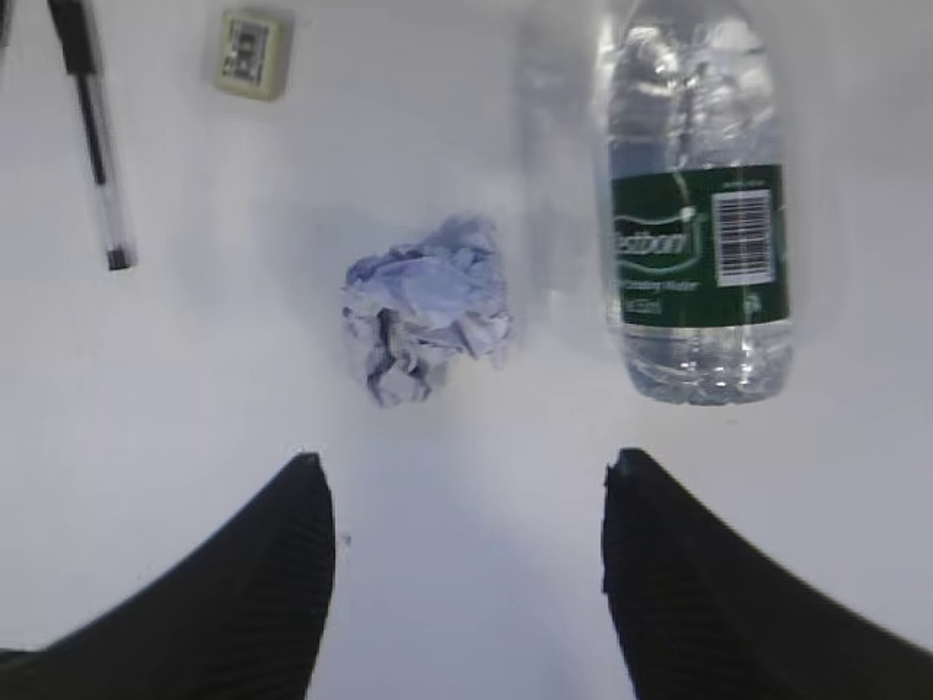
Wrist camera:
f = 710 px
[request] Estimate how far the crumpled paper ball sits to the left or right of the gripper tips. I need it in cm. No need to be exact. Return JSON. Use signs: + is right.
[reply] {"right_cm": -1}
